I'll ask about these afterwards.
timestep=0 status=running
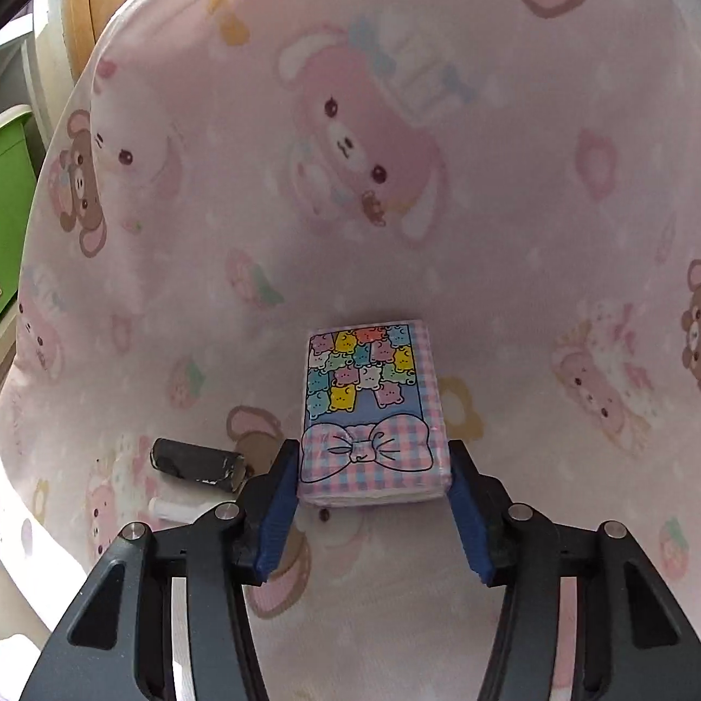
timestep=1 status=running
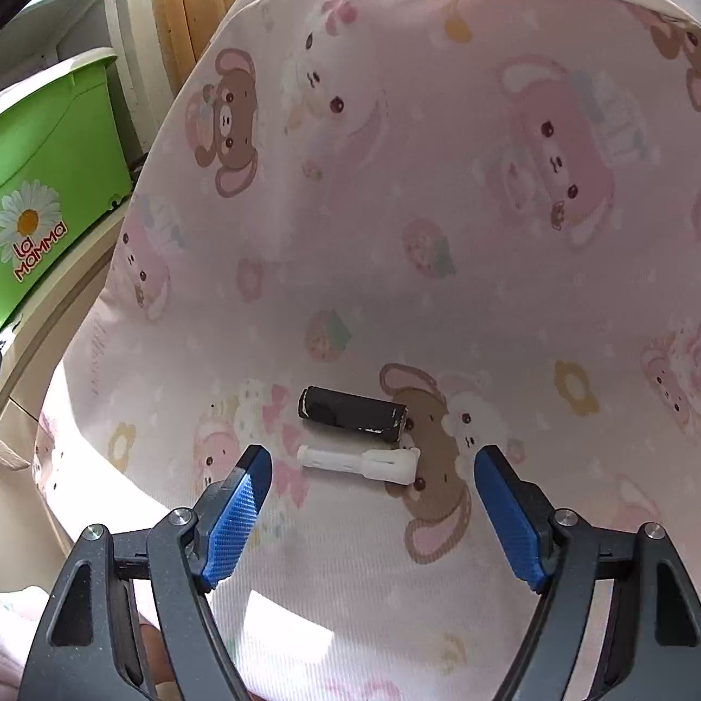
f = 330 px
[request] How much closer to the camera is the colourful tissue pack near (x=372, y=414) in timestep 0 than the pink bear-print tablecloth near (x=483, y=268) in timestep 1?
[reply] 3.9 centimeters
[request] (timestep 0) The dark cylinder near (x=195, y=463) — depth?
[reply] 12.9 centimeters
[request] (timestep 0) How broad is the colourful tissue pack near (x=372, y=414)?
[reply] 5.0 centimeters
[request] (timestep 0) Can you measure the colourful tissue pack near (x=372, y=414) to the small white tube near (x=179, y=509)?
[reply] 9.8 centimeters
